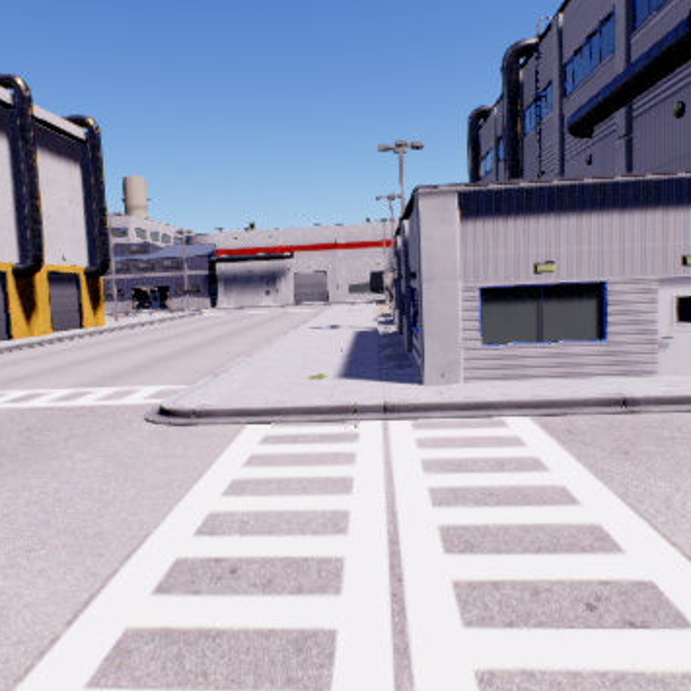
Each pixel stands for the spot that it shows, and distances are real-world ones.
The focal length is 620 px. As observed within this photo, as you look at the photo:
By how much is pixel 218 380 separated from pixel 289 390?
3.12 m

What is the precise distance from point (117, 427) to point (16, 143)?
113 ft

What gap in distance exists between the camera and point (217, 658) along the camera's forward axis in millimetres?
4987

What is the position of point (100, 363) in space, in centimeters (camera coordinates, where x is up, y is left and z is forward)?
(-74, 1062, 2634)

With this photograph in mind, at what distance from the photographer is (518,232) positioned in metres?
15.6

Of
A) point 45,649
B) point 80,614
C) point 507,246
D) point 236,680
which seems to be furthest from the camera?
point 507,246

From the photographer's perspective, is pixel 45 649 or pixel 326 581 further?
pixel 326 581

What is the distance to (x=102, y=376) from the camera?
2197cm

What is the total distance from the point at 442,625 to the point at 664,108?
20012 mm

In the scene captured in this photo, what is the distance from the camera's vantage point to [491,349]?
15.9m

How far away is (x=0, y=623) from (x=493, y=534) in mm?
5137

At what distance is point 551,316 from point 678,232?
3.52 metres

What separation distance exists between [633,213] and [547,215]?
6.62 feet

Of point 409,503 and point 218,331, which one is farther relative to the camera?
point 218,331

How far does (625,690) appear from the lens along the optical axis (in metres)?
4.53

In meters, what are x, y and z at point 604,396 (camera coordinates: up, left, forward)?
(-1.06, -5.44, 13.51)

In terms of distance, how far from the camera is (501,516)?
7783mm

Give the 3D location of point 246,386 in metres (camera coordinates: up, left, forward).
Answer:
(-1.10, 2.74, 16.84)

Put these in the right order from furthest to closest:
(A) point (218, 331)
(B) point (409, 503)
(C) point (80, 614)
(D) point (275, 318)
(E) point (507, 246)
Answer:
(D) point (275, 318)
(A) point (218, 331)
(E) point (507, 246)
(B) point (409, 503)
(C) point (80, 614)

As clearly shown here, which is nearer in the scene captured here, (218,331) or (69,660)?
(69,660)

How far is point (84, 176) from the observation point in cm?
4971

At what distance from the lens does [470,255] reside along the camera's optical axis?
1572 centimetres

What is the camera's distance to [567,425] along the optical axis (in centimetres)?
1229
